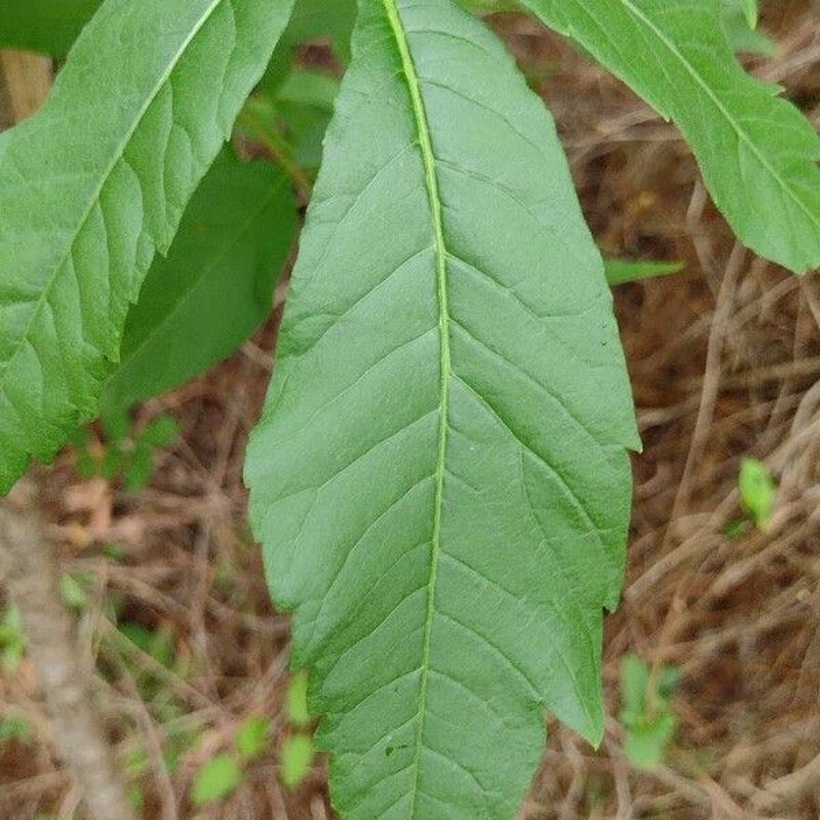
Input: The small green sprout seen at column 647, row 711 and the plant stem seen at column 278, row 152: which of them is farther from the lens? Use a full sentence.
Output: Of the small green sprout seen at column 647, row 711 and the plant stem seen at column 278, row 152, the more distant from the viewpoint is the small green sprout.
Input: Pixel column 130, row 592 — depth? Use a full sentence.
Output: Pixel column 130, row 592 appears at a camera distance of 28.1 inches.
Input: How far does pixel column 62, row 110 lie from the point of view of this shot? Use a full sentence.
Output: Pixel column 62, row 110 lies at roughly 12.8 inches from the camera.
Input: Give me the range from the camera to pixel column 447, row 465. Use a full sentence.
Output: Looking through the camera, pixel column 447, row 465 is about 12.6 inches away.
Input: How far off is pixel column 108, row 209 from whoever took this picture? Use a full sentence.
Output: Along the camera's viewing axis, pixel column 108, row 209 is 12.6 inches out.
